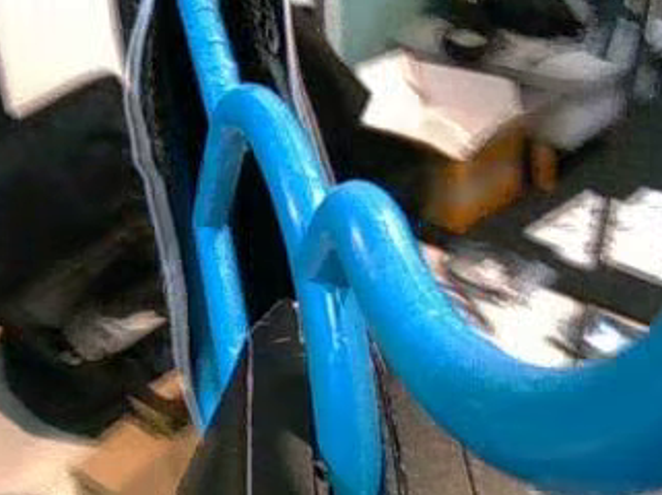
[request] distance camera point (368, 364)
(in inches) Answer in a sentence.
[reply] The camera is 3.0 inches from point (368, 364).
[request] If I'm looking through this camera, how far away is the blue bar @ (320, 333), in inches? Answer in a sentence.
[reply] It's 3.0 inches away.
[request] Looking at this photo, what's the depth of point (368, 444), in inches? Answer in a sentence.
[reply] It's roughly 2.8 inches from the lens.
